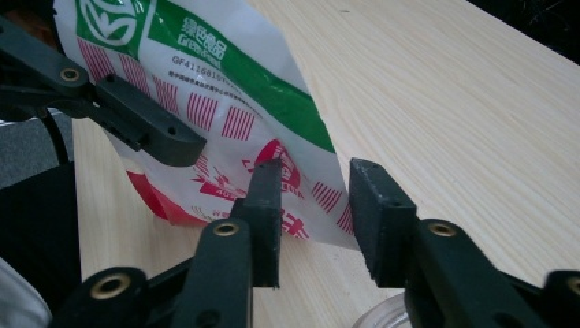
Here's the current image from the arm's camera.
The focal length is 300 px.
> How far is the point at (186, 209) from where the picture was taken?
It's 17.4 cm away.
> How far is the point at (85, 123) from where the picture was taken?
It's 29.1 cm away.
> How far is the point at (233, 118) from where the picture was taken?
It's 11.7 cm away.
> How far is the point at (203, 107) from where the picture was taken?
It's 11.6 cm away.
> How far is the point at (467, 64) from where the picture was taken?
It's 37.8 cm away.
